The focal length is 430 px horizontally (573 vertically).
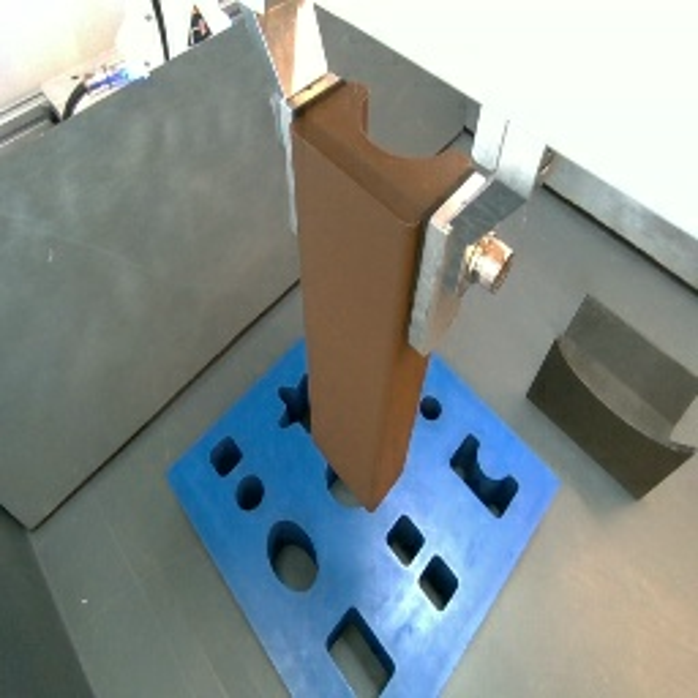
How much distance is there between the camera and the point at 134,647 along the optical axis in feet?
1.095

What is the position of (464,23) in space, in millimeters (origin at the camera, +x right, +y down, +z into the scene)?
(22, -44, 76)

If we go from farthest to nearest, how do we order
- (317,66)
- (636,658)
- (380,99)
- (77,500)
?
(380,99) > (77,500) > (636,658) > (317,66)

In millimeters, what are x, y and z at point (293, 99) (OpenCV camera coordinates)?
(-15, -58, 130)

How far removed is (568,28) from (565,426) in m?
0.403

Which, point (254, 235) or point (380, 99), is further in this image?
point (380, 99)

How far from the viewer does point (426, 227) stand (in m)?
0.112

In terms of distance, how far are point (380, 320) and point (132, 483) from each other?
344 mm

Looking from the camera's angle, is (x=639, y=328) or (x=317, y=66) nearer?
(x=317, y=66)

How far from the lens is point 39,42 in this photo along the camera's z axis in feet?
2.068

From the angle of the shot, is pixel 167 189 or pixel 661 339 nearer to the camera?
pixel 167 189

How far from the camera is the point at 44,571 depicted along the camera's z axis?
14.12 inches

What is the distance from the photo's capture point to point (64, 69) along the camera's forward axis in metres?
0.667

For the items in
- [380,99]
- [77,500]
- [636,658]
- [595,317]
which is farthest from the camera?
[380,99]

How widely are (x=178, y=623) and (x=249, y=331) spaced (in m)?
0.225

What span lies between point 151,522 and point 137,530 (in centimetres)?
1.2

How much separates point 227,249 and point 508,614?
365 mm

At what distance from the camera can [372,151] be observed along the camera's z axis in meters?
0.122

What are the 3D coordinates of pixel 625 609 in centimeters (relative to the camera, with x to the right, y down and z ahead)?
(23.3, 15.8, 34.6)

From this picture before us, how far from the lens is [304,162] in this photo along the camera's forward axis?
5.09 inches

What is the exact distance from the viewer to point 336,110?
0.431 ft

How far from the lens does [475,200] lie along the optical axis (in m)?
0.101
